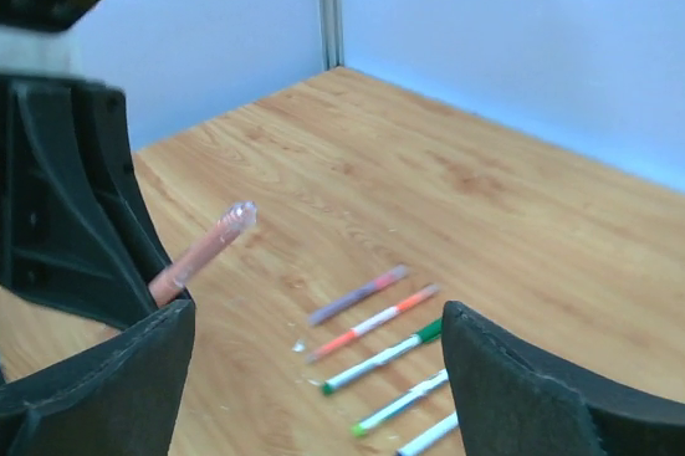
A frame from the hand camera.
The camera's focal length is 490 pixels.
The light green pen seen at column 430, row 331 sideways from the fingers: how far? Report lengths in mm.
107 millimeters right.
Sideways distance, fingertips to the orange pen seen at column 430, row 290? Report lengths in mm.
117 millimeters right.
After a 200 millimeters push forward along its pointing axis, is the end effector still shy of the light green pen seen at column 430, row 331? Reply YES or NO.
NO.
